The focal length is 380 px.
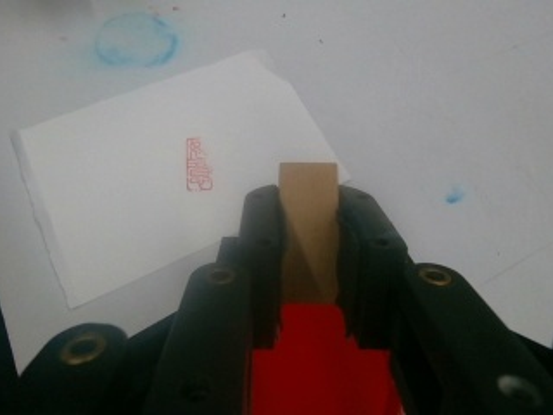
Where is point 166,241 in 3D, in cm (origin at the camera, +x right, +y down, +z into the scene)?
(-5.3, 1.6, 18.2)

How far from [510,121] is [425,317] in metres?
0.22

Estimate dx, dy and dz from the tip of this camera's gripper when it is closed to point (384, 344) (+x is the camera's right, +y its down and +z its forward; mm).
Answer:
(15, 23, -32)

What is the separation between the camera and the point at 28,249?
0.572 feet

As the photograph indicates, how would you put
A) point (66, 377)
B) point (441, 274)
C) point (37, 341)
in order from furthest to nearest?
point (37, 341) → point (441, 274) → point (66, 377)

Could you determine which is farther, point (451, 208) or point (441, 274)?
point (451, 208)

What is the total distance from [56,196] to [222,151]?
0.09 m

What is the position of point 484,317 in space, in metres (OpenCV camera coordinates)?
(0.034, 0.018, 0.062)

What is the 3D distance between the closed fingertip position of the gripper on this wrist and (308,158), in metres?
0.10

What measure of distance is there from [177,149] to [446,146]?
0.15m

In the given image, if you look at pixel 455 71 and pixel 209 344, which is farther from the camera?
pixel 455 71

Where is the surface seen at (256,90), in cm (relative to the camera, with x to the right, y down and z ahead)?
(-1.2, -6.9, 22.2)

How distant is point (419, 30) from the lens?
25.6 centimetres

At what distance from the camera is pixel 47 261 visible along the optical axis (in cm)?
17.3

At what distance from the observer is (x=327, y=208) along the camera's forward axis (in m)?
0.10

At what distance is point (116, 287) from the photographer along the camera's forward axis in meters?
0.17

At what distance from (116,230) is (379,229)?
0.14m

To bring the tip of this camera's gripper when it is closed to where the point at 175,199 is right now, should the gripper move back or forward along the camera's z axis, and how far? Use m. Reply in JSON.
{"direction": "forward", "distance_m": 0.078}

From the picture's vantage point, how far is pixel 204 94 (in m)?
0.22

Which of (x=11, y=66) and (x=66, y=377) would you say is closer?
(x=66, y=377)

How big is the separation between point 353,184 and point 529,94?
0.14m

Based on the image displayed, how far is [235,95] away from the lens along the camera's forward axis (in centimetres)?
21.9

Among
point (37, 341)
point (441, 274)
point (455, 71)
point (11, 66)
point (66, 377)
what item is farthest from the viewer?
point (455, 71)

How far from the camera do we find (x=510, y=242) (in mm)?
201

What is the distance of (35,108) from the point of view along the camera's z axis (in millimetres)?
203

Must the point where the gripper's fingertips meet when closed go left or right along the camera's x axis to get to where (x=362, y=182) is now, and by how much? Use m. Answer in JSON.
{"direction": "right", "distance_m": 0.038}

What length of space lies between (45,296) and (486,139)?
0.25m
